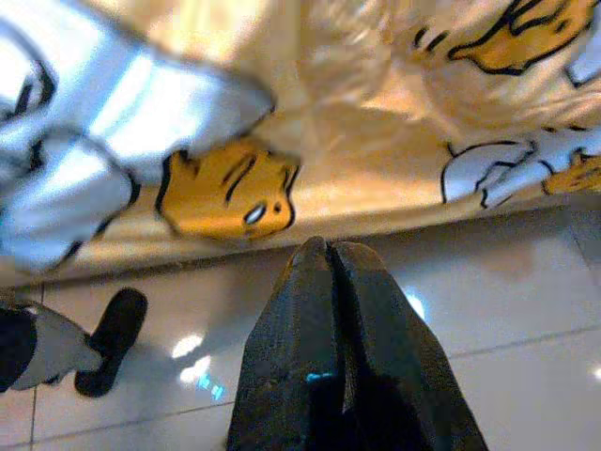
Work out how far the hanging blanket at (375, 95) is from the spot at (511, 252).

~651mm

The spot at (319, 198) or the hanging blanket at (375, 95), farther from camera?

the spot at (319, 198)

Is the spot at (554, 55) located more distant from the camera compared to the spot at (511, 252)? (Y/N)

N

Find the distance between the spot at (197, 102) and the camera.

~277mm

